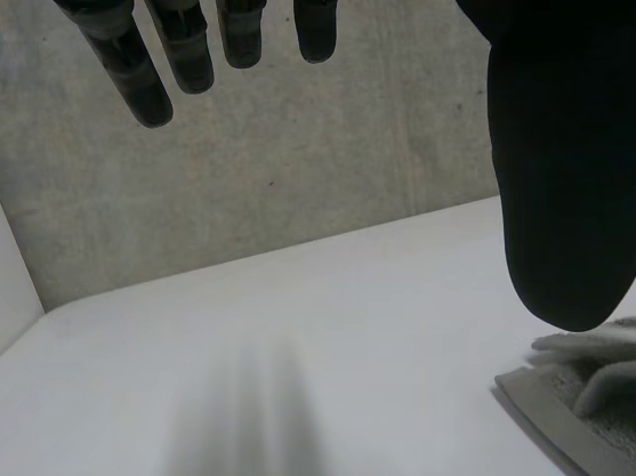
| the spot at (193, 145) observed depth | 63.5 centimeters |
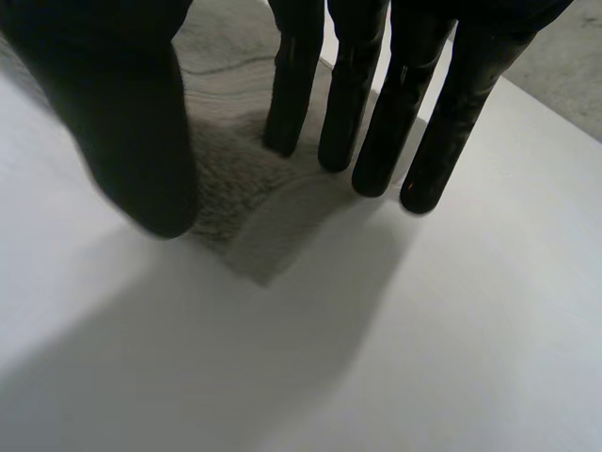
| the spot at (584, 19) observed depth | 48.9 centimeters |
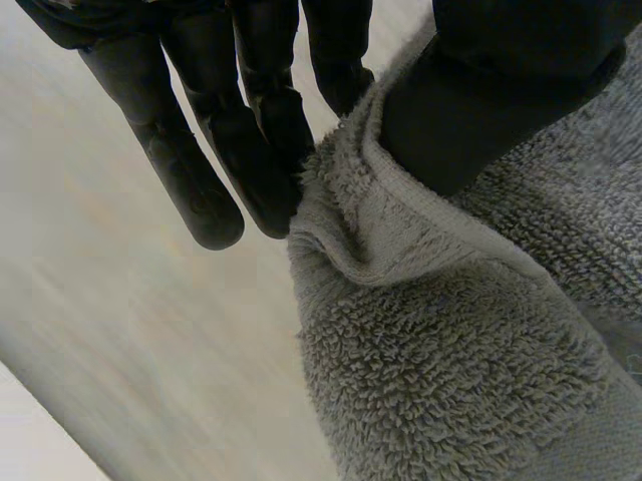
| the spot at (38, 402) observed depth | 51.6 centimeters |
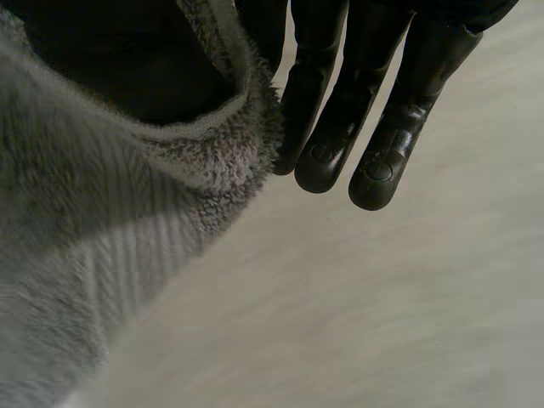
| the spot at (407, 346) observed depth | 57.5 centimeters |
